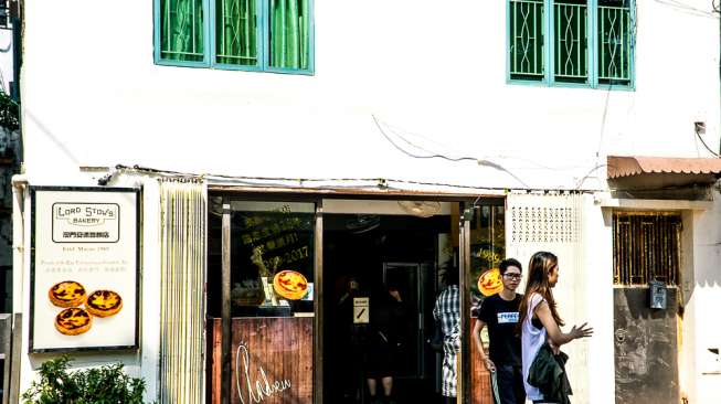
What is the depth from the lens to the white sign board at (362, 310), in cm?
1178.9
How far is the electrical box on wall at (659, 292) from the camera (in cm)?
1022.7
